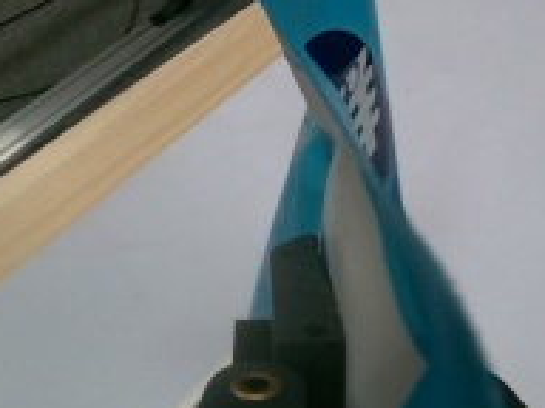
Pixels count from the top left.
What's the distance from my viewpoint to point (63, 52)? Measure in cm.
~144.5 centimeters

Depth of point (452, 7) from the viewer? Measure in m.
~0.518 meters

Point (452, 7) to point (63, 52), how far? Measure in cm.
~113.8 centimeters

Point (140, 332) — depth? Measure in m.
~0.331 meters

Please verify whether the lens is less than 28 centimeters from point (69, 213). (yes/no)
no

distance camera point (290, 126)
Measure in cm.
~42.7 centimeters

